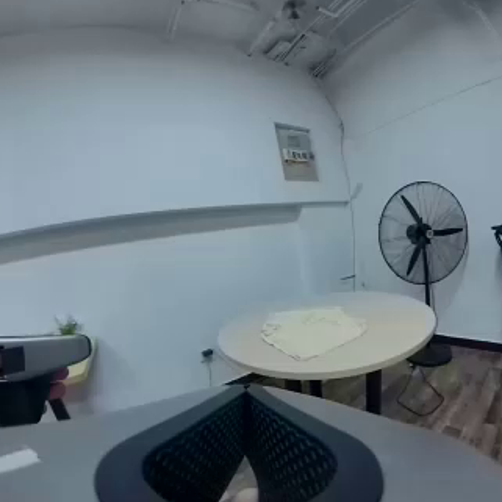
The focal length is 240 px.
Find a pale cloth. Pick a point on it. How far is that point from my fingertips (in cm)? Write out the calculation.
Where the fingertips would meet: at (238, 383), depth ≈ 10.7 cm
Pale cloth: at (304, 333), depth ≈ 91.6 cm
Forward = object depth - fingertip depth = 91.6 - 10.7 = 80.9 cm
Right of the fingertips ≈ 21.1 cm
Down from the fingertips ≈ 19.5 cm
Total distance = sqrt(forward^2 + right^2 + down^2) = sqrt(80.9^2 + 21.1^2 + 19.5^2) = 85.9 cm
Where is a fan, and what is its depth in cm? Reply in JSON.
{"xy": [423, 222], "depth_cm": 153.3}
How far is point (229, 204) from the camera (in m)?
1.694
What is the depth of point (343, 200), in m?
2.270
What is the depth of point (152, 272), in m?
1.570
